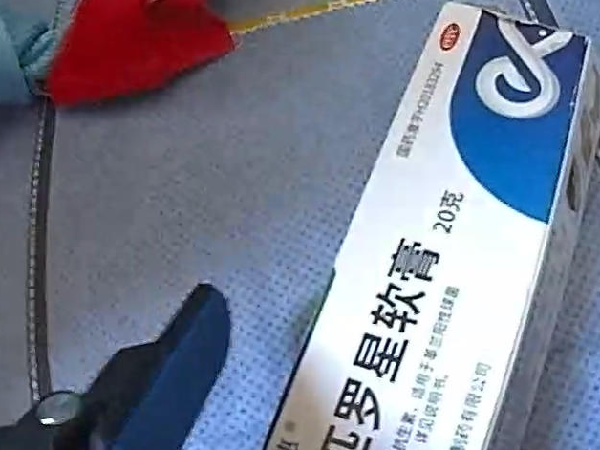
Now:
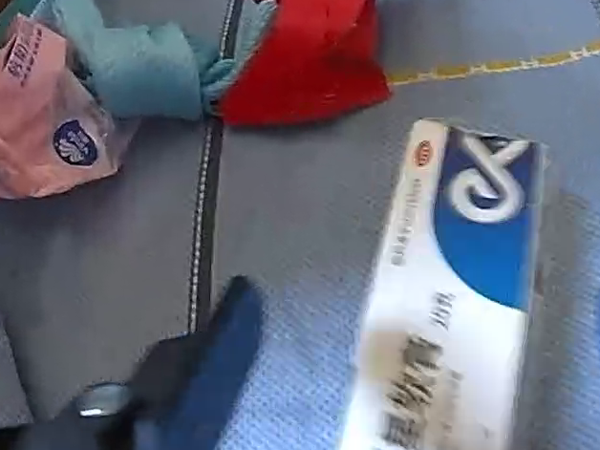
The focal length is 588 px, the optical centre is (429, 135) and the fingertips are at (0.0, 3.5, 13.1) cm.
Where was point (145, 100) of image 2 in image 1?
out of view
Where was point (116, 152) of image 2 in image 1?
out of view
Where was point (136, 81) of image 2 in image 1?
out of view
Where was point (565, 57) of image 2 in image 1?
out of view
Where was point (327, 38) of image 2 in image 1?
out of view
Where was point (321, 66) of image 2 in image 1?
[145, 22]
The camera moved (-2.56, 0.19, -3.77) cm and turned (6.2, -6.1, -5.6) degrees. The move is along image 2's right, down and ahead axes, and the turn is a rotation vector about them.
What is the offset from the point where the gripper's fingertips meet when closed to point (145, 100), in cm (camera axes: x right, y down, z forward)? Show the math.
Match in image 1: out of view, so can't triangulate
Depth by eye ≈ 19.4 cm
Right of the camera ≈ -10.2 cm
Down from the camera ≈ -1.3 cm
Offset = (right, down, depth) - fingertips = (-10.2, -1.3, 19.4) - (0.0, 3.5, 13.1) = (-10.2, -4.8, 6.3) cm
Between the fingers? no
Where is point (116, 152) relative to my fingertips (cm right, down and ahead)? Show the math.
Match in image 1: out of view, so can't triangulate
Depth by eye ≈ 20.1 cm
Right of the camera ≈ -11.9 cm
Down from the camera ≈ 0.6 cm
Offset = (right, down, depth) - fingertips = (-11.9, 0.6, 20.1) - (0.0, 3.5, 13.1) = (-11.9, -2.9, 7.0) cm
Between the fingers? no
